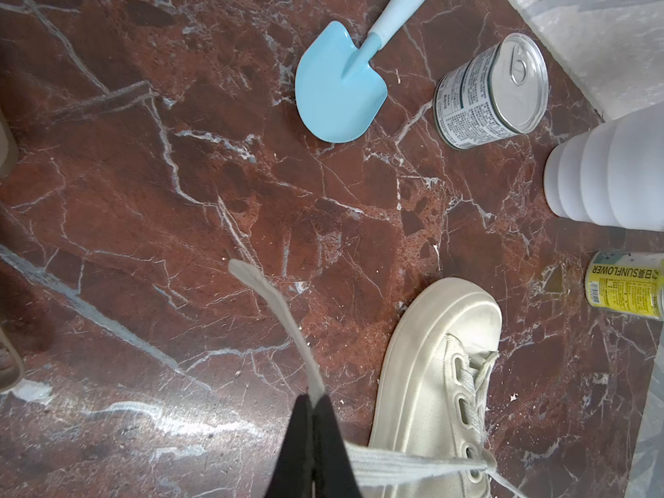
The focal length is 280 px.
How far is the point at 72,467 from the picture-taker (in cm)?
17.2

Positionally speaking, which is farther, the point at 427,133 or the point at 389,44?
the point at 427,133

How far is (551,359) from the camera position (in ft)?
1.368

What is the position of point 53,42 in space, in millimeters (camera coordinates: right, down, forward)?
(-165, -114, 157)

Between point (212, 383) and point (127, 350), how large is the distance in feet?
0.206

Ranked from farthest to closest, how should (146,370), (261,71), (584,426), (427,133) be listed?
(584,426)
(427,133)
(261,71)
(146,370)

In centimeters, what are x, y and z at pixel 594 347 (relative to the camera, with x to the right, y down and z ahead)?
(40.7, 14.3, 47.1)

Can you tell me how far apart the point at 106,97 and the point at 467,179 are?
0.326 meters

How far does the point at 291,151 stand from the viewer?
0.227 metres

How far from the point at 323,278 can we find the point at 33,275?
192 millimetres

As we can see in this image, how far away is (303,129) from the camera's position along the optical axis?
9.10 inches

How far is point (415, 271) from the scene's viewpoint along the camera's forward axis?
0.966 ft

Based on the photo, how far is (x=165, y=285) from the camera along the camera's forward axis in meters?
0.191

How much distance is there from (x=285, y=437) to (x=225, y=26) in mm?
241

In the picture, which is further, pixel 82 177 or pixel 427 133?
pixel 427 133

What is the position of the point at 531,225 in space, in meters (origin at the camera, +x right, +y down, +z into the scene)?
(0.252, -0.028, 0.379)

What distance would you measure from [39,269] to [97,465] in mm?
125

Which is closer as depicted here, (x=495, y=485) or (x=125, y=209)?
(x=125, y=209)

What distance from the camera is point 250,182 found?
0.702 feet

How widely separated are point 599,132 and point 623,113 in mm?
196

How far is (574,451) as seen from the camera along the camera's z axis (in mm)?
461

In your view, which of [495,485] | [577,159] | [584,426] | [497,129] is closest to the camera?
[497,129]

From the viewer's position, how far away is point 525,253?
0.377 m
